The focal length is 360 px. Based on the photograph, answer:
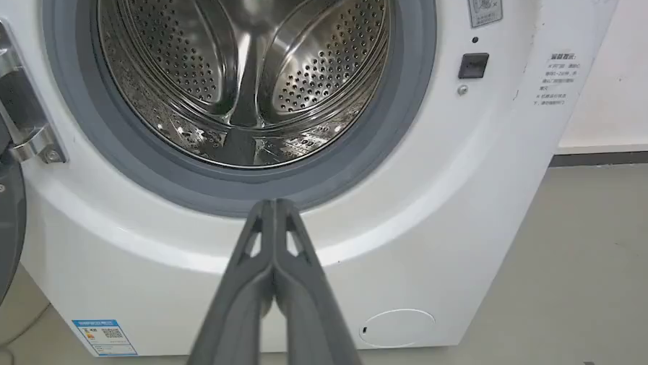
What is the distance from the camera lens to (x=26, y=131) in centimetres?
30.8

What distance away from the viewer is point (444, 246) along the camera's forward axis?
0.440m

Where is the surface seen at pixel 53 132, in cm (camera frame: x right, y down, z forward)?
(-26.6, -5.0, 31.6)

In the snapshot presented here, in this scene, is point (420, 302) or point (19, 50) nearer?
point (19, 50)

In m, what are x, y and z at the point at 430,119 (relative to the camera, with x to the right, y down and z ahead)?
(0.101, -0.061, 0.359)

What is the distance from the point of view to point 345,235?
1.445 ft

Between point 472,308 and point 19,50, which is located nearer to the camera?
point 19,50

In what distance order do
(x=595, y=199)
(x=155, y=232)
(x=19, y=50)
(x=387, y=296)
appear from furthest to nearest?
(x=595, y=199)
(x=387, y=296)
(x=155, y=232)
(x=19, y=50)

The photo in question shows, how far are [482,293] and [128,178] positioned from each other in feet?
1.579

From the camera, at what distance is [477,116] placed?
1.181 feet

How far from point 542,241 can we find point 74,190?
0.901 m

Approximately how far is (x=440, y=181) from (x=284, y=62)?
43.6cm

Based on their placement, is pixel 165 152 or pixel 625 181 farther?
pixel 625 181

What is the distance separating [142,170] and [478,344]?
60.6cm

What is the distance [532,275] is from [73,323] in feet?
2.746

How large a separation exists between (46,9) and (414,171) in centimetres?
37.1

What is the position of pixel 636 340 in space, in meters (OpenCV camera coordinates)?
(0.541, 0.273, 0.644)

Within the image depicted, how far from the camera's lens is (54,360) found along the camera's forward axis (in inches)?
21.97

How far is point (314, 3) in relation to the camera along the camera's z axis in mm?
643

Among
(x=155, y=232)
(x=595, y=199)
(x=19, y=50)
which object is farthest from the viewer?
(x=595, y=199)

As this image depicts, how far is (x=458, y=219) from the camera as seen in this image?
414 millimetres

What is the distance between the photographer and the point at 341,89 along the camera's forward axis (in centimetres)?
73.9

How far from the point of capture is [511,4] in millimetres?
299
